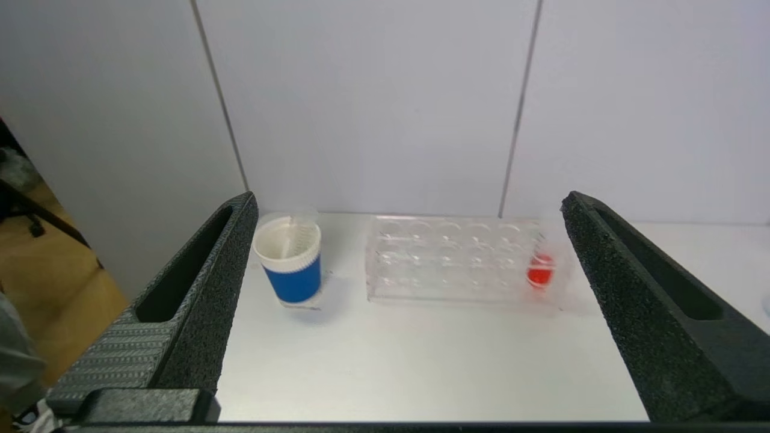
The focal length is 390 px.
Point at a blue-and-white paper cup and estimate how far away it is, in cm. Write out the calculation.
Location: (292, 271)
Edge pixels: (286, 216), (287, 303)
Size in the image = sqrt((287 - 286)^2 + (303 - 216)^2) = 87 px
True size ≈ 11.0 cm
Depth = focal length * true size / size in the image = 390 * 11.0 / 87 = 49.3 cm
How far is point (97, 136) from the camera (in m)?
0.636
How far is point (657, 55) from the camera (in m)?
0.443
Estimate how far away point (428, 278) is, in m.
0.506
